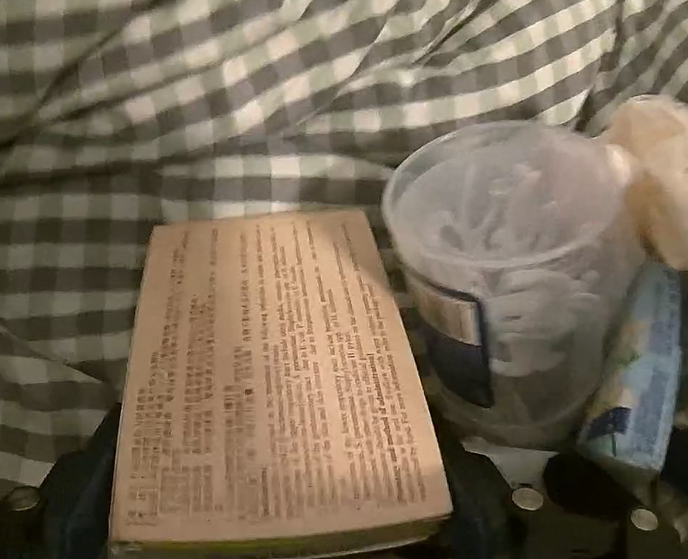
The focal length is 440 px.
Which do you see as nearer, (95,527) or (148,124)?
(95,527)

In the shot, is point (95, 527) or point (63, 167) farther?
point (63, 167)

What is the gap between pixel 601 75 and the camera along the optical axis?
0.16 meters

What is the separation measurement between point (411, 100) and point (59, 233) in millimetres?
132

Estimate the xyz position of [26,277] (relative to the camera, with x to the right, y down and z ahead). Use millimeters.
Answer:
(-106, -1, 121)

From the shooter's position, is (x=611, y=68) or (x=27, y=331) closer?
(x=27, y=331)

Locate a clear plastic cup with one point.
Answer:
[498, 264]

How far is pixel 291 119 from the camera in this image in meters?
0.15

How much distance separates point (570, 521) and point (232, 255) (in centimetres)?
11.2

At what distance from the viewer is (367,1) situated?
12.7 centimetres

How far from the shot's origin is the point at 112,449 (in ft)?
0.28

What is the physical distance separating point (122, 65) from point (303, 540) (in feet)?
0.46

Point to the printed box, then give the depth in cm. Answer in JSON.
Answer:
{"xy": [276, 379], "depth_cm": 9.8}

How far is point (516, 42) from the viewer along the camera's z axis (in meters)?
0.14

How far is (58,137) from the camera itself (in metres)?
0.12

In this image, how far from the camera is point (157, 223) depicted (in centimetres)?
13.8

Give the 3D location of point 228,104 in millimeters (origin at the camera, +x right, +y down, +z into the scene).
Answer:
(-37, -59, 136)

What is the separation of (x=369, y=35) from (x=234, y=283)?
0.10 metres

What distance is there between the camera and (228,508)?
0.08 meters
